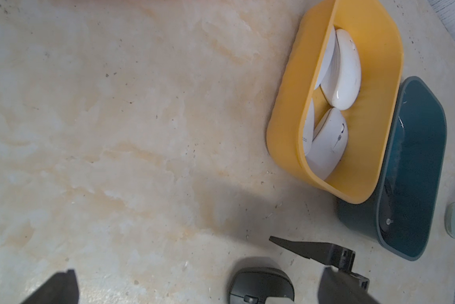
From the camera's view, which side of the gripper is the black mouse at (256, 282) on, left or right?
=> right
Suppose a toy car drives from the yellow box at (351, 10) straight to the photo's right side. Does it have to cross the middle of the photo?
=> no
